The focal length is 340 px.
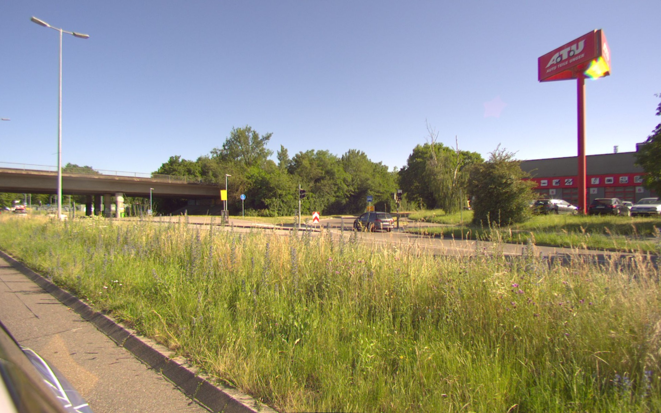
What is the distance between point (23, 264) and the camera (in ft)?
27.6

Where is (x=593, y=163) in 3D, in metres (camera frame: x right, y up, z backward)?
(34.62, 5.31, -44.43)

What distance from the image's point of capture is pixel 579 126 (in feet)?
92.5

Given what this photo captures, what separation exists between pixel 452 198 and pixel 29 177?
56.3 m

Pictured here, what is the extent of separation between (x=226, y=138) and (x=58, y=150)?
51.1 metres

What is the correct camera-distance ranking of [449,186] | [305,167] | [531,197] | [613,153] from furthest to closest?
[305,167], [613,153], [449,186], [531,197]

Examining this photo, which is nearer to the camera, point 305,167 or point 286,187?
point 286,187

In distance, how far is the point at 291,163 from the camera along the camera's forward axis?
77.1m

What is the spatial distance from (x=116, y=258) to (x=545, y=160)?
178 ft

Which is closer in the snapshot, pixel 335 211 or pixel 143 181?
pixel 143 181

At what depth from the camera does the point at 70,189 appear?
172ft

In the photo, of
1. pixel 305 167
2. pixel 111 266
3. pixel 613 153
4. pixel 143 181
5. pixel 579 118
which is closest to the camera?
pixel 111 266

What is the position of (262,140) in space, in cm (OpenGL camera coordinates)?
(-1194, 1196, -6563)

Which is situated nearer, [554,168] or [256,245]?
[256,245]

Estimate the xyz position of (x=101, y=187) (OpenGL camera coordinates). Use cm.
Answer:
(-3595, 274, -5511)

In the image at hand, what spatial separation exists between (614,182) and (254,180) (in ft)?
179

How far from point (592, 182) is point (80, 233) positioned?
5388 cm

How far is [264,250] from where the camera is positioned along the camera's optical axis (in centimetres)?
612

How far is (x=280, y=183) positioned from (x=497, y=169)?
40064mm

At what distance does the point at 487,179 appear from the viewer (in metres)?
27.3

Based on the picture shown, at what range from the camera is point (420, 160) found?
64.7 metres

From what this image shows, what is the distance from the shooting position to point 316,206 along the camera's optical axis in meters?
68.0

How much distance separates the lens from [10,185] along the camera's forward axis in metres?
47.5
